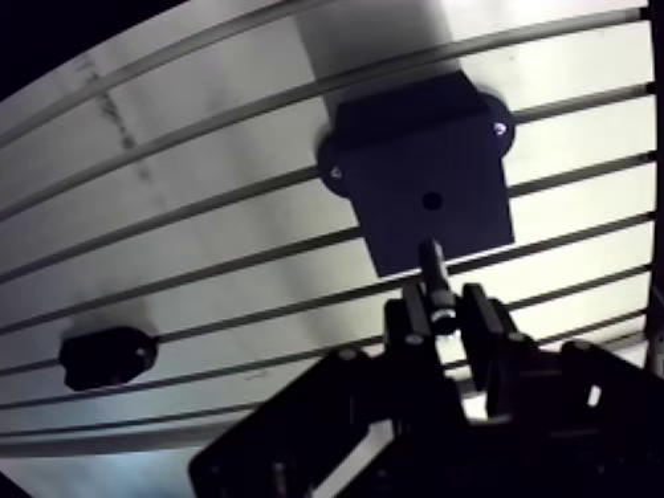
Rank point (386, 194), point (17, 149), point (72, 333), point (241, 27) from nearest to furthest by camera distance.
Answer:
1. point (386, 194)
2. point (241, 27)
3. point (17, 149)
4. point (72, 333)

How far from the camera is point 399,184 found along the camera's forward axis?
0.767 ft

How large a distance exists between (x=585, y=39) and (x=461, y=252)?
14.8 centimetres

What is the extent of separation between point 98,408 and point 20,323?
0.399ft

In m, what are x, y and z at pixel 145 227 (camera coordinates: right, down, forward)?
(-0.131, -0.015, 0.339)

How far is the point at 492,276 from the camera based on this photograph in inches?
13.91

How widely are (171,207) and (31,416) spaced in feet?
1.179

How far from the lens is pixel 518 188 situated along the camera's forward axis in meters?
0.316

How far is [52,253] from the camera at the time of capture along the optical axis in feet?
1.142

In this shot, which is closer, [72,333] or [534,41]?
[534,41]

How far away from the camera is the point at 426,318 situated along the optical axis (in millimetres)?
150

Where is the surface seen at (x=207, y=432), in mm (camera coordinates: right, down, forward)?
(-123, 180, 467)

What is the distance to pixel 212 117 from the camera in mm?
294

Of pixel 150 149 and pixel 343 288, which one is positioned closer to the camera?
pixel 150 149

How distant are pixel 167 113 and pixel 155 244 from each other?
0.099 metres

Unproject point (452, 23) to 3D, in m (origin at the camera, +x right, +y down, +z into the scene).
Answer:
(0.065, -0.124, 0.253)

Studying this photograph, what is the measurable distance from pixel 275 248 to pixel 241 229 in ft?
0.091

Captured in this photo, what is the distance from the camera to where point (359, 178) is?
23.2 centimetres

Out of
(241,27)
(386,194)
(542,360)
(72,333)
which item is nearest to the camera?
(542,360)

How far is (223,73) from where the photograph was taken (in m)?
0.273

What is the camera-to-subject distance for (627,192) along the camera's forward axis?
30.9 centimetres

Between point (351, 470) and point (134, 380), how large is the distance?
0.227m

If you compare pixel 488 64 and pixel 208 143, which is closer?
pixel 488 64
